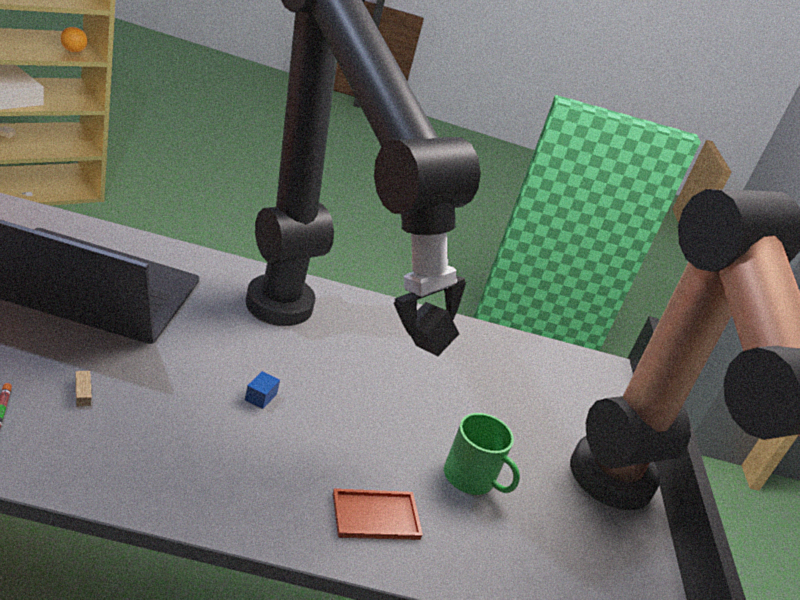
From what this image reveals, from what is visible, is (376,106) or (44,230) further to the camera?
(44,230)

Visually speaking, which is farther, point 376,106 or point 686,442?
point 686,442

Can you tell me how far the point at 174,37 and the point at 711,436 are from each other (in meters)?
3.511

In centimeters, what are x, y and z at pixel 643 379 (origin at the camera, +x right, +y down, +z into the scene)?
(35.4, 11.6, 118.8)

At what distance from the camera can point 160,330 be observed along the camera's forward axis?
132.5cm

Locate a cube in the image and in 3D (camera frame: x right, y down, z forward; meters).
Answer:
(434, 329), at (0.047, 0.040, 1.106)

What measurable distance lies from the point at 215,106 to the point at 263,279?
2653mm

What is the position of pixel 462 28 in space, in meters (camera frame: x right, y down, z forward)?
(0.323, -1.402, 4.219)

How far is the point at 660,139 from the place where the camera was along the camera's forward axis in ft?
7.520

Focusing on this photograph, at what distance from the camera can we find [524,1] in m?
4.095

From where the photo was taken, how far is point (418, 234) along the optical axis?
1048 mm

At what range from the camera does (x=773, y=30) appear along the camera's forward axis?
394.7cm

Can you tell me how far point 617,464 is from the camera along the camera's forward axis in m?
1.219

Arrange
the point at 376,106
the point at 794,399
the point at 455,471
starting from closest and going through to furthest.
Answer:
1. the point at 794,399
2. the point at 376,106
3. the point at 455,471

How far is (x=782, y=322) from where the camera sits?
967mm

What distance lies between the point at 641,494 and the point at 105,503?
77.5 cm

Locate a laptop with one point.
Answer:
(90, 282)

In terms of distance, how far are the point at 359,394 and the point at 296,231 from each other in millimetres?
287

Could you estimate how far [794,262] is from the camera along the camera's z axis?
7.304 feet
